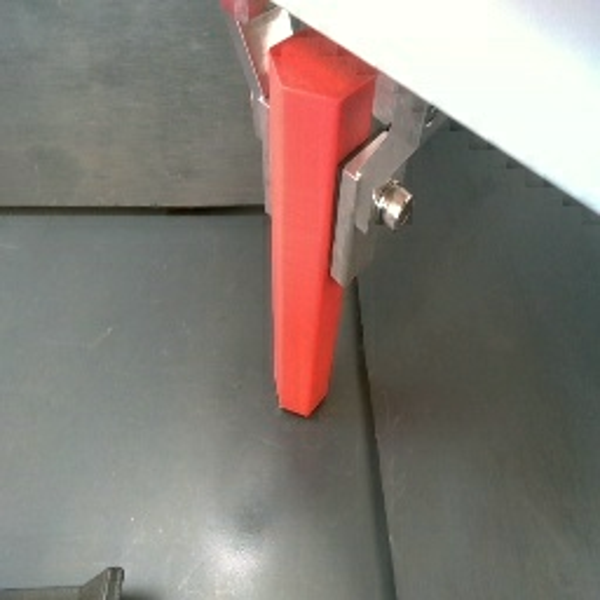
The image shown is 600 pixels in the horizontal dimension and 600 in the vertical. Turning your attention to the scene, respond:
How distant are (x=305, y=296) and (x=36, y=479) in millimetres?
173

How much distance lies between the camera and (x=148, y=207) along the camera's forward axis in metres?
0.312

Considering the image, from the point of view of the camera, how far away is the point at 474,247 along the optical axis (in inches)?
7.84

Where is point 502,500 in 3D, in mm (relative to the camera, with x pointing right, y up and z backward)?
(86, -61, -149)

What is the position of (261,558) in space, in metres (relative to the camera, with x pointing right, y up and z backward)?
(-0.016, -0.098, -0.185)

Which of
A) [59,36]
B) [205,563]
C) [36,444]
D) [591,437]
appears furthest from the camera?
[59,36]

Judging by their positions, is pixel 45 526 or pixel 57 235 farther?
pixel 57 235

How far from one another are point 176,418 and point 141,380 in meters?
0.033

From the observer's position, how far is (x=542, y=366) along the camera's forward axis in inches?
6.11

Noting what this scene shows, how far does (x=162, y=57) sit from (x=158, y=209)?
90 mm

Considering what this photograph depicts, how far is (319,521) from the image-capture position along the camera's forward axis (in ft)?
0.635

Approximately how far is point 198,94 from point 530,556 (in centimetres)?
29.7

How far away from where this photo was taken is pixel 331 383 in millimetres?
233

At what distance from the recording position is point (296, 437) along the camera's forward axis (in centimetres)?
21.6

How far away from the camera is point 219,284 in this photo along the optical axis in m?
0.272

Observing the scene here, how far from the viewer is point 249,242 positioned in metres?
0.292

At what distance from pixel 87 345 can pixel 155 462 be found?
8.5 centimetres

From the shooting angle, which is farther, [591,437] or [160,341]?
[160,341]

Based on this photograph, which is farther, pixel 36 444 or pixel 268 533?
pixel 36 444

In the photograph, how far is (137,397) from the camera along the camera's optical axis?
0.750 feet

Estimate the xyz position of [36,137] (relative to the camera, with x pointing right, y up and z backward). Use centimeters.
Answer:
(-20.8, 10.1, -29.5)

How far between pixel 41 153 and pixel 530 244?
0.350 meters

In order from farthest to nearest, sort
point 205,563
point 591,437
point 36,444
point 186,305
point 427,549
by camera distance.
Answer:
point 186,305
point 36,444
point 205,563
point 427,549
point 591,437
